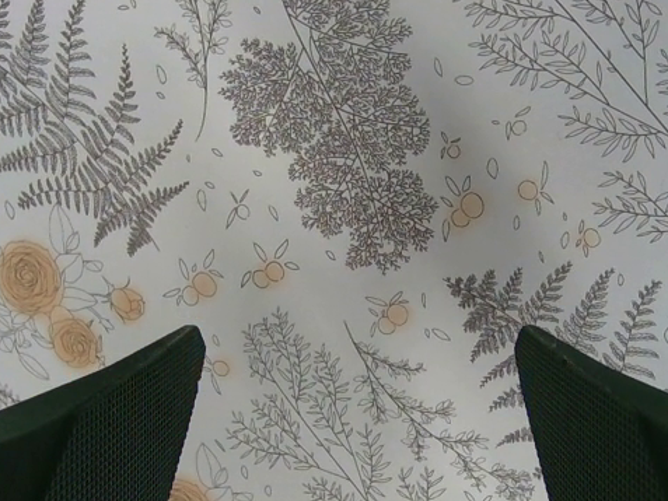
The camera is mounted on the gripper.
The actual distance between the spot at pixel (483, 241) and the spot at pixel (524, 344) is close to 10.2 centimeters.
Measured point to point, the spot at pixel (649, 207) and the floral covering at (335, 163) are 13.4 centimeters apart.
The estimated depth of the spot at pixel (0, 11) from the camera is 27.0 centimeters.
